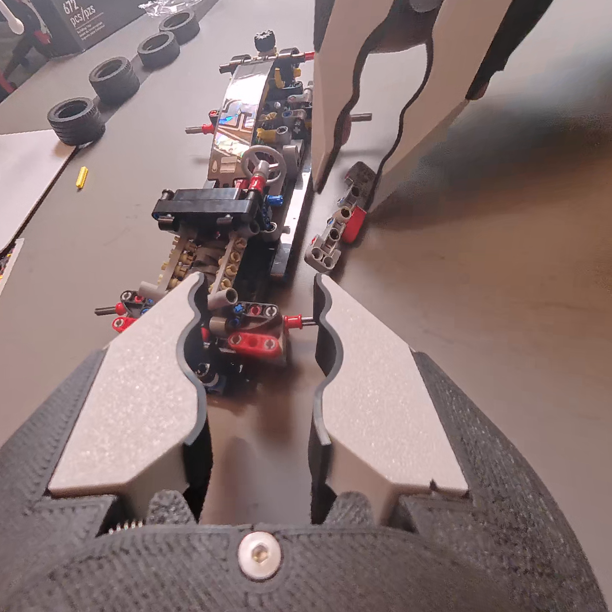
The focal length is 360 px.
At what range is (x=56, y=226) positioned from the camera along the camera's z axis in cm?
25.6

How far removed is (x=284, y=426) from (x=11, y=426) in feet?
0.500

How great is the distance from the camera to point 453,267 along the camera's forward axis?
192mm

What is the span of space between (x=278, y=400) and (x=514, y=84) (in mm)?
256

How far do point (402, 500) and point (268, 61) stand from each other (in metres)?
0.234

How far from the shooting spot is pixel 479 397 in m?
0.159

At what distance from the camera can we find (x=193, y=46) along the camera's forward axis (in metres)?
0.369

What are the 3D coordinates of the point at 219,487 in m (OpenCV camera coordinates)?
(-0.039, 0.079, 0.151)

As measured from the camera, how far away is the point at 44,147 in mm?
311

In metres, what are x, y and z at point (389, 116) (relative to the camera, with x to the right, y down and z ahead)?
(0.055, -0.131, 0.260)

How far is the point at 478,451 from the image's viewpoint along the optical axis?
7.3 centimetres

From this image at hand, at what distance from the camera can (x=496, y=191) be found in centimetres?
21.3

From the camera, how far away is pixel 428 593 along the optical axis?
0.049m

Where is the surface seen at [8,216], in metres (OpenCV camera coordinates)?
(-0.246, -0.073, 0.265)

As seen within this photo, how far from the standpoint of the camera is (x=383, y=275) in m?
0.195

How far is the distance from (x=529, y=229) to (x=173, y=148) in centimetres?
25.3

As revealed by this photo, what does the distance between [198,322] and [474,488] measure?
7.5cm
